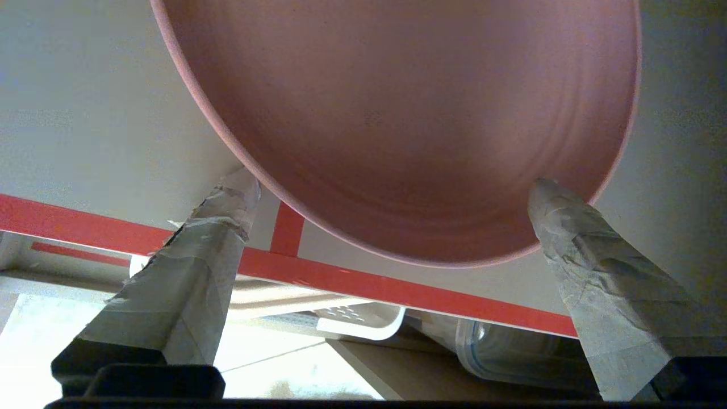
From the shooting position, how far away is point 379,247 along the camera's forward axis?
0.314 ft

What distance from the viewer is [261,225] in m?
0.112

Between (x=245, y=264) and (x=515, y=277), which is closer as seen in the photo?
(x=245, y=264)

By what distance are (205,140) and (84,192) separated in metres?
0.038

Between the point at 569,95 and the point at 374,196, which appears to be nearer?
the point at 374,196

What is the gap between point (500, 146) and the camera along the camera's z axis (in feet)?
0.441

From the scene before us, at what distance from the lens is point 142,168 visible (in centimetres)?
10.4

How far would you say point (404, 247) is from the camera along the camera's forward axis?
10.1 centimetres

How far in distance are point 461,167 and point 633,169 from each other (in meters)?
0.116

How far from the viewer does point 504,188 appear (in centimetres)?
12.8

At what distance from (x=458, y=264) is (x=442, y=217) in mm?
19

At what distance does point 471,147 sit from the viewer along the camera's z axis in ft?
0.436

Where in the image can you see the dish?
[409, 114]

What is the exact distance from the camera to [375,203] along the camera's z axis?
4.46 inches

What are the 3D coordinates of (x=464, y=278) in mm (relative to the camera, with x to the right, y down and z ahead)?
(39, 26, 145)

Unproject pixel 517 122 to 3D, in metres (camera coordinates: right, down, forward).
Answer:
(0.059, -0.034, 0.142)

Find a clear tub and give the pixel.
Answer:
[512,352]

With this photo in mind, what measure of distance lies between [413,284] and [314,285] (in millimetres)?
37

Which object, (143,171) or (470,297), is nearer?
(143,171)
